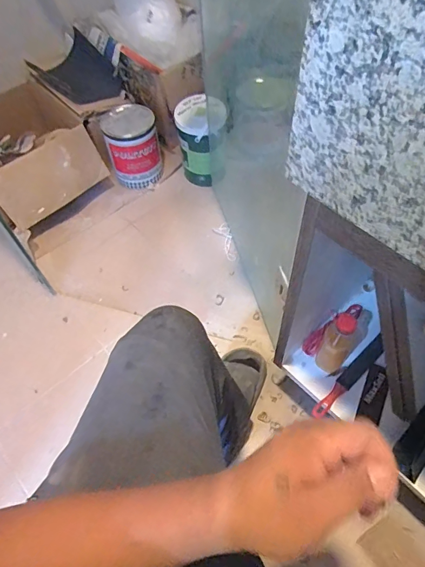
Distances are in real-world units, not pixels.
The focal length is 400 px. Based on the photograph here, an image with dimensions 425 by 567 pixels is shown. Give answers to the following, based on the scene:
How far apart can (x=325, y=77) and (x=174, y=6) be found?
1.16 meters

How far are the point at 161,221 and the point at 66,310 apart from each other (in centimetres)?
38.6

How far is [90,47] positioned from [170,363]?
1230 millimetres

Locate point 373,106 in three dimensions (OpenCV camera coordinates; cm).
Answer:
(10.9, -12.0, 27.2)

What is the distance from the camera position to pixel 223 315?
1.07m

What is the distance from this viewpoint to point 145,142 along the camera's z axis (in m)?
1.22

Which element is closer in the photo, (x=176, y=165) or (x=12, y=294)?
(x=12, y=294)

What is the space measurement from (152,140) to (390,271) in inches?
39.35

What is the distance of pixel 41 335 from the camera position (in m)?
1.06

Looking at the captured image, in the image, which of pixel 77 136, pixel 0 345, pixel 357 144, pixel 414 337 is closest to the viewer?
pixel 357 144

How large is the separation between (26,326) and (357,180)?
3.239 feet

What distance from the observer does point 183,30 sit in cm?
123.5

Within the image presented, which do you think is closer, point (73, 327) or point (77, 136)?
point (73, 327)

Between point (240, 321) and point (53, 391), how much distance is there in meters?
0.50

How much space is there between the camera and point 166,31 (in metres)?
1.24

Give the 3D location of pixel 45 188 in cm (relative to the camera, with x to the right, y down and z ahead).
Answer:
(-50.3, -28.8, 121.1)

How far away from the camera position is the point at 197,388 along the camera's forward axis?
430 millimetres

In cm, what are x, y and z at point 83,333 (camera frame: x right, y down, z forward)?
(-33.9, 13.0, 105.7)

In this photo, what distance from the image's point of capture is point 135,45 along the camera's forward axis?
1311mm

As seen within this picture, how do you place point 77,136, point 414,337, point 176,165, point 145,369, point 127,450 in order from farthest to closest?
point 176,165, point 77,136, point 414,337, point 145,369, point 127,450

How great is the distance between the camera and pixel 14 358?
103.5 centimetres

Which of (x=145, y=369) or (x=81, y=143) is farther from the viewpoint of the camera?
(x=81, y=143)

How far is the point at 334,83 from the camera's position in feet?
0.93
